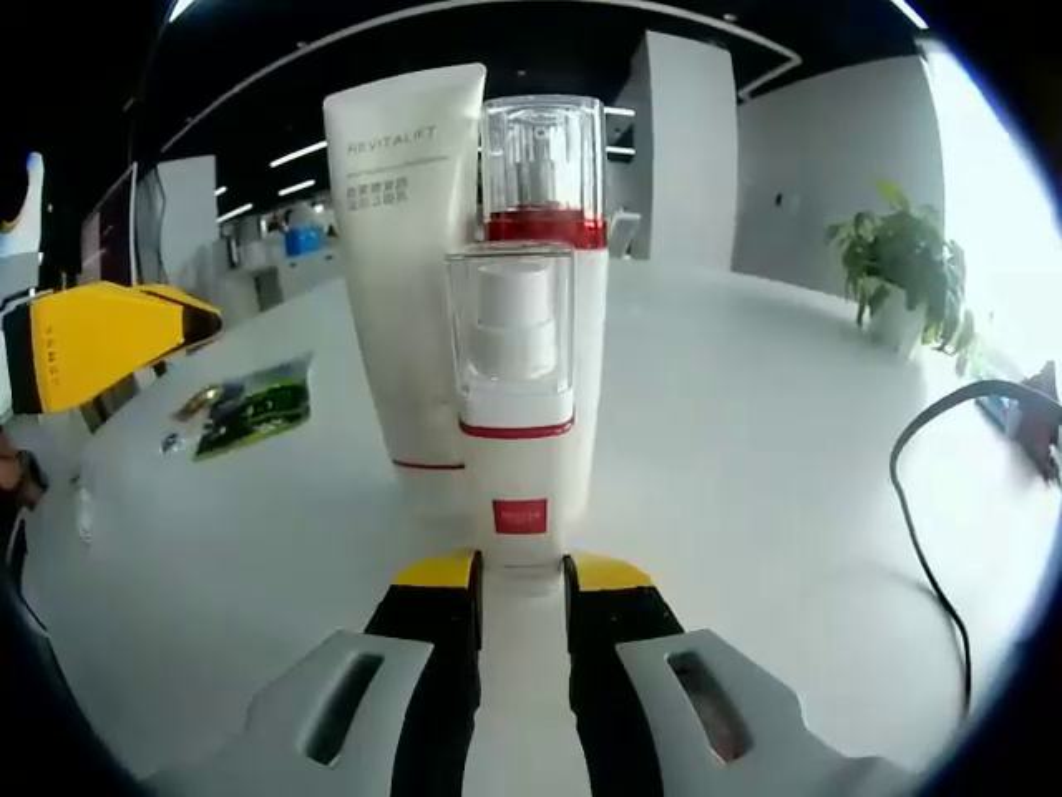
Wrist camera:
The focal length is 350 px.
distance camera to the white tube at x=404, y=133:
3.4 in
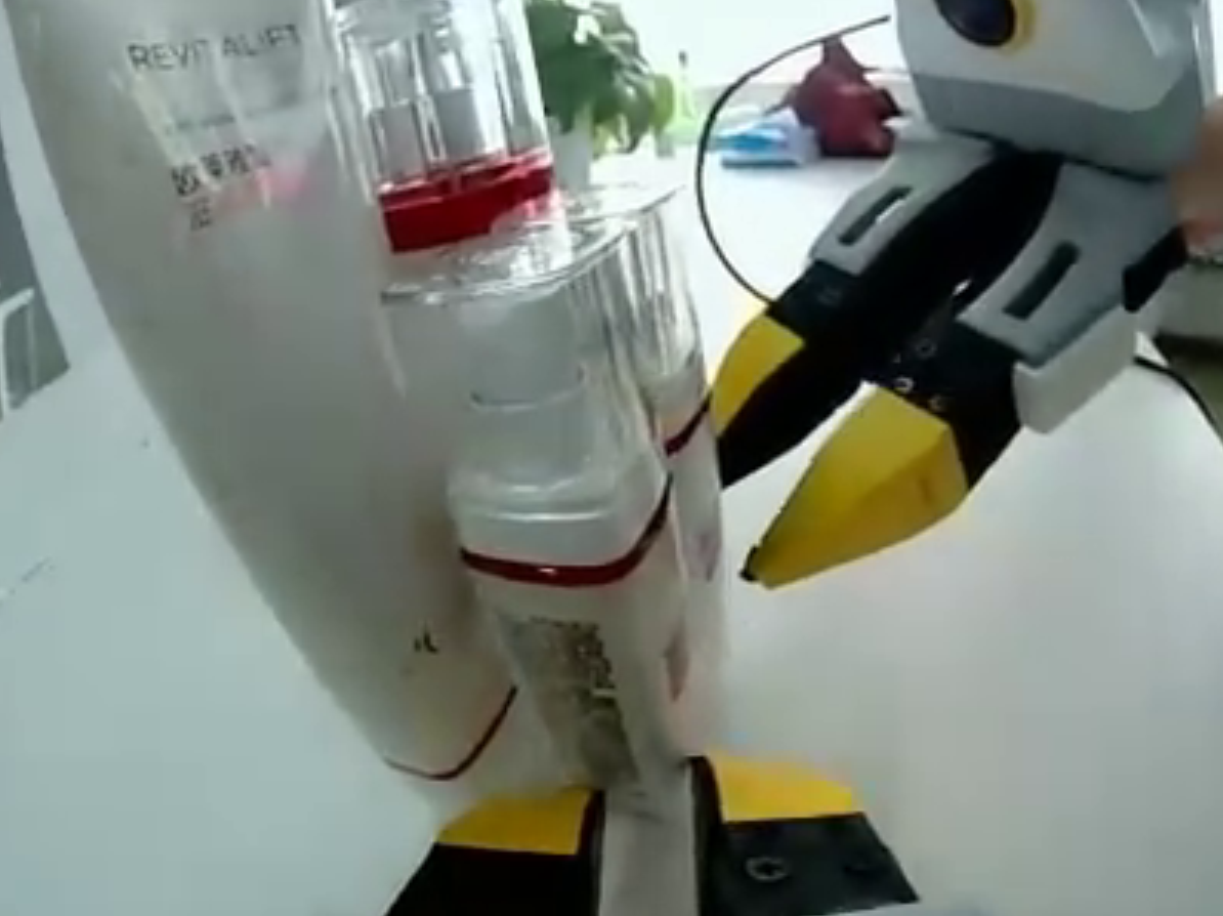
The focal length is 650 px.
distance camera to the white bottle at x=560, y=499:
3.1 in
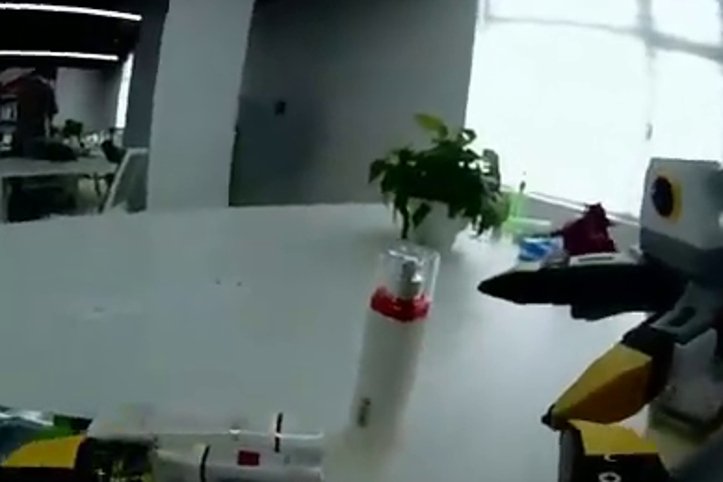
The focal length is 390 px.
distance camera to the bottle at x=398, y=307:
10.9 in
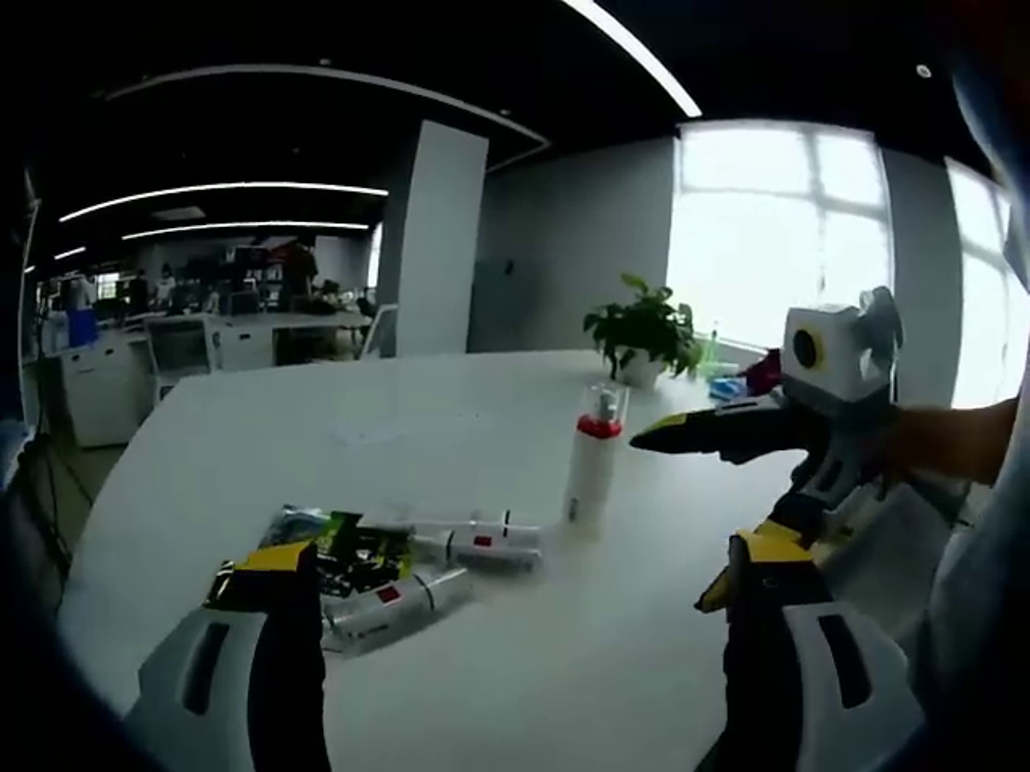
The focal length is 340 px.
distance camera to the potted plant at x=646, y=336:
38.3 in
